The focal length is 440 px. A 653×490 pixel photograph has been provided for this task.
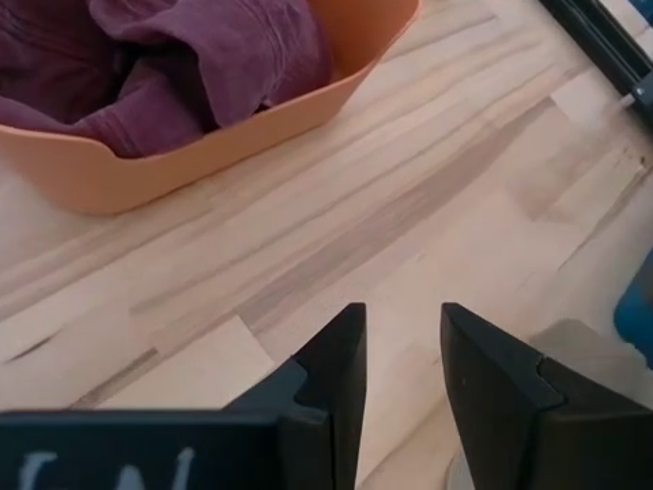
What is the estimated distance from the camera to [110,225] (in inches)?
11.52

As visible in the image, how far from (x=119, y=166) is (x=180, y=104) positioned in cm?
4.6

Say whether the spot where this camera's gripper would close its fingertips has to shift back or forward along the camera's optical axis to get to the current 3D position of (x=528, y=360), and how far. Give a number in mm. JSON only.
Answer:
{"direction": "back", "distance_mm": 37}

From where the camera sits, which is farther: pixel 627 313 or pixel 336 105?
pixel 627 313

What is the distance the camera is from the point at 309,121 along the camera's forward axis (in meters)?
0.340

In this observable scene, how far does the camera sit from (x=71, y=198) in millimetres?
260

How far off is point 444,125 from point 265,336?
0.261 meters

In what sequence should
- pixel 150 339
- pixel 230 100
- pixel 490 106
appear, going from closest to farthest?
1. pixel 230 100
2. pixel 150 339
3. pixel 490 106

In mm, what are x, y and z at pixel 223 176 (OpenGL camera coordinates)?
(-74, 50, -328)

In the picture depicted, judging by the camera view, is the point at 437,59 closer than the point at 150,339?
No

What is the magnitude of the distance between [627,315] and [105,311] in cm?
41.8

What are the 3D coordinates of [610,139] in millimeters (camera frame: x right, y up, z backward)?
(332, 124, -486)

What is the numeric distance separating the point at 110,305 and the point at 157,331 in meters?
0.031

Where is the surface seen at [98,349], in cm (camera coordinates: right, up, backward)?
(-13.1, -6.0, -26.5)

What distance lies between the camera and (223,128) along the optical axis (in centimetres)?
25.4

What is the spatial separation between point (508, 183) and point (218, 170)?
267 mm

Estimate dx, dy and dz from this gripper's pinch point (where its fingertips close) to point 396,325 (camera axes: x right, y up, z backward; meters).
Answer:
(0.032, -0.040, -0.215)

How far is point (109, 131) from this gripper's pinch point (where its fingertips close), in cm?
17.9

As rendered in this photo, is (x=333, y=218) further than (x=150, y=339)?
Yes

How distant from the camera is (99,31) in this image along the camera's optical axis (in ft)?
0.847

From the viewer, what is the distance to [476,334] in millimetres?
83

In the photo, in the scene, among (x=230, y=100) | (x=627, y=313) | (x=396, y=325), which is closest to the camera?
(x=230, y=100)

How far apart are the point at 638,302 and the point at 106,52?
1.474ft

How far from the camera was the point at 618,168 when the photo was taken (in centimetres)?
47.0

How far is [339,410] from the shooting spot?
2.55 inches

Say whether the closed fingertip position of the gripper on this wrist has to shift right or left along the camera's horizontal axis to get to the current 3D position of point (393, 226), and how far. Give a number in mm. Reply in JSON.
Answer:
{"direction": "right", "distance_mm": 35}

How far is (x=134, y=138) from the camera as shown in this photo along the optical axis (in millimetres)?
227
